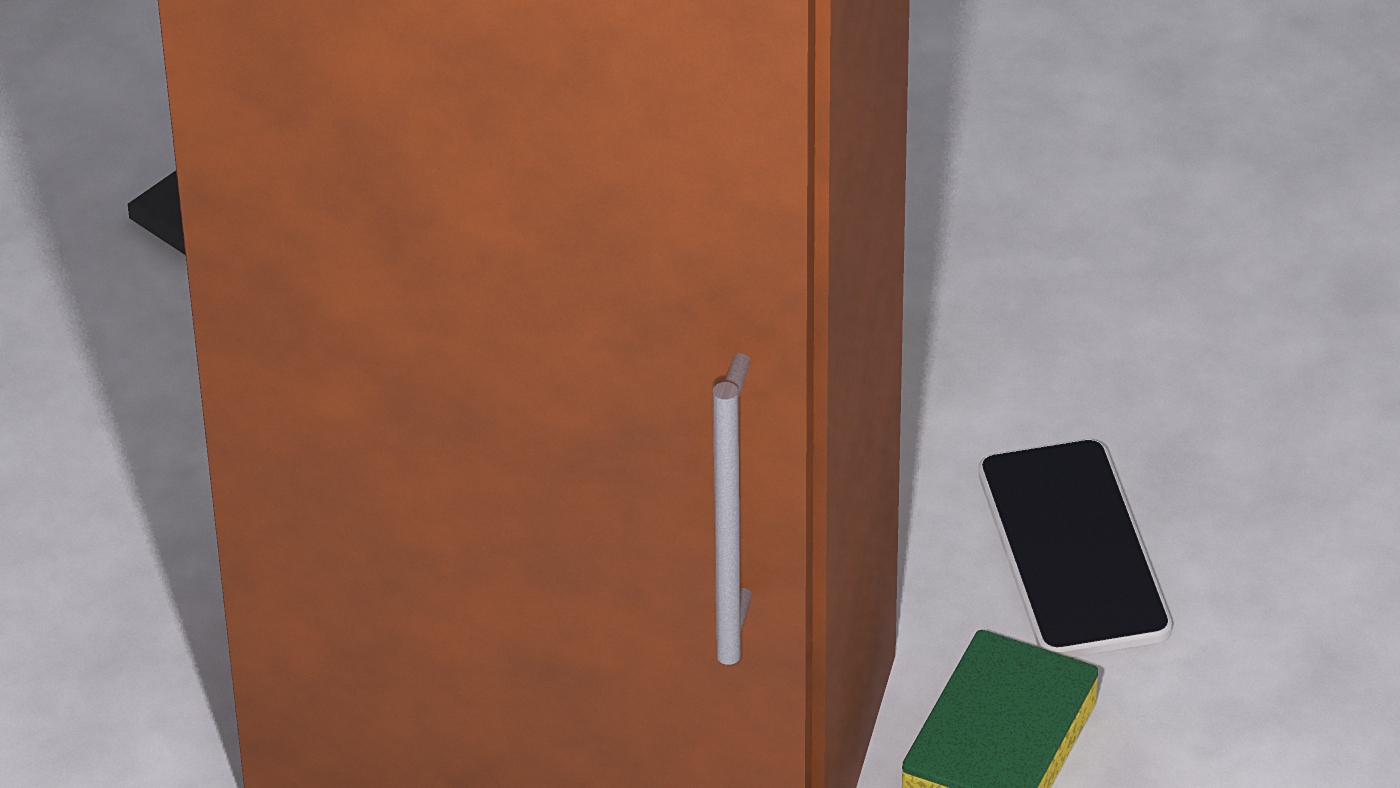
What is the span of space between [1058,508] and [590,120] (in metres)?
0.59

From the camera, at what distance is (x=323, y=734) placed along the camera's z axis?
2.55m

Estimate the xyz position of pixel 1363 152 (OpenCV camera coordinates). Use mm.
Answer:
(371, -135, 2947)

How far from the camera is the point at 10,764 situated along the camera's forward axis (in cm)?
263.4

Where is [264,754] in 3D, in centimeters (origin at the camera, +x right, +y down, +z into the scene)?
(-21.3, 17.6, 257.0)

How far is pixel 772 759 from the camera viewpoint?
2.48 metres

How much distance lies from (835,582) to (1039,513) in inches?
12.72

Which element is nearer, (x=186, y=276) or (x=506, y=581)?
(x=506, y=581)

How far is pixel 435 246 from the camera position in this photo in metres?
2.30

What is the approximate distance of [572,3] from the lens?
2.18m

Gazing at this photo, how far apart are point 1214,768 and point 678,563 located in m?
0.36

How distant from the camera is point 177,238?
2.89 m

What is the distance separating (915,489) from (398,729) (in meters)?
0.36

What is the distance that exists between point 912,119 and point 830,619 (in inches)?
23.38

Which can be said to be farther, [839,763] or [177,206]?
[177,206]

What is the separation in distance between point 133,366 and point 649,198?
65.8 cm

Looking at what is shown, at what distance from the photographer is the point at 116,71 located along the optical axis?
3.01 m

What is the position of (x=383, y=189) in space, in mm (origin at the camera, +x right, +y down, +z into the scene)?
(-137, -89, 2281)

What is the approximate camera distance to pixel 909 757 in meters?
2.59

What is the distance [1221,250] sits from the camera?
2891 mm
